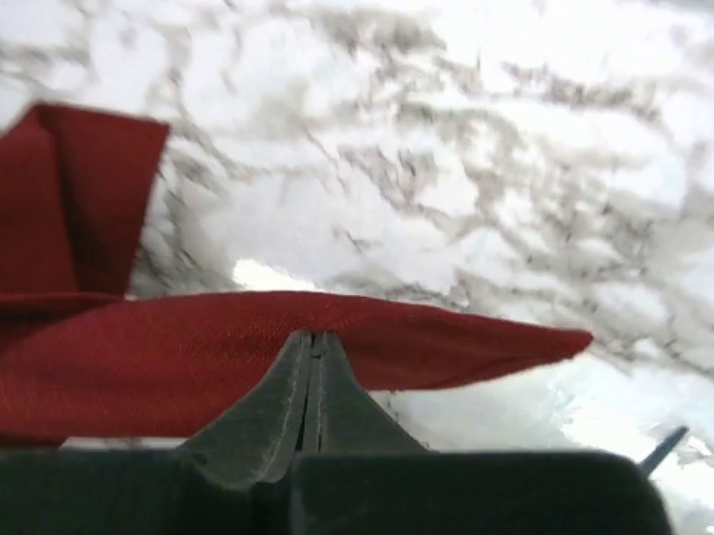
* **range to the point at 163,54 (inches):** 18
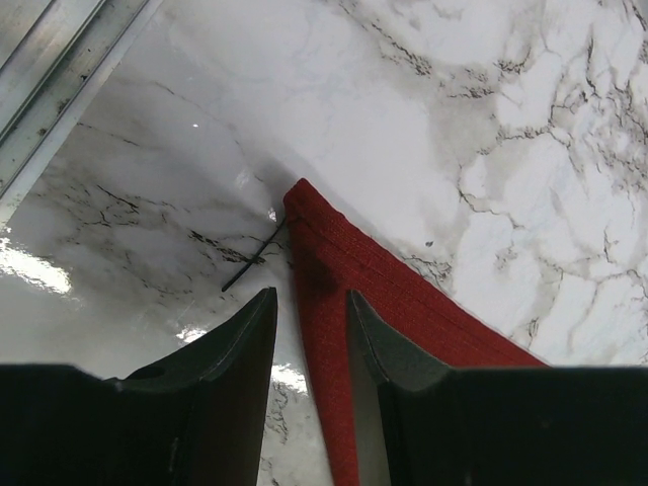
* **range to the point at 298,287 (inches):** 6
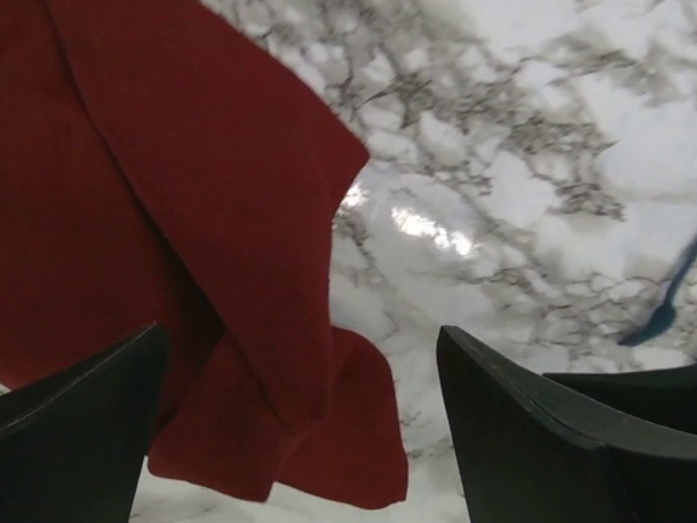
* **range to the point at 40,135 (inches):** 8
